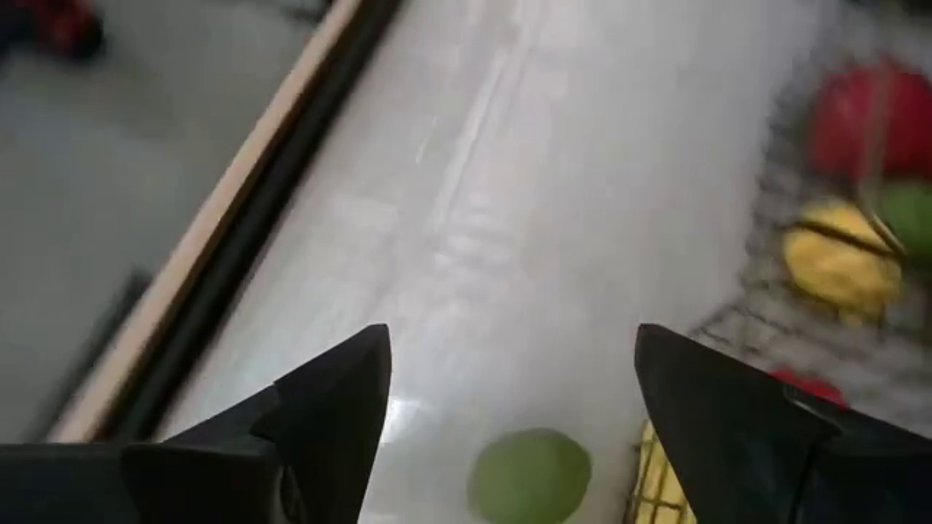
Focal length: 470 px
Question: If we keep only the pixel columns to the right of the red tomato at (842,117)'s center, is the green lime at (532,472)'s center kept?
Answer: no

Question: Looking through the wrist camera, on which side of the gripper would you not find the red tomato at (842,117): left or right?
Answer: left

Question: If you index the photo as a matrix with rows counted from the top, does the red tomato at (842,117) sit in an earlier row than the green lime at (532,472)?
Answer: yes

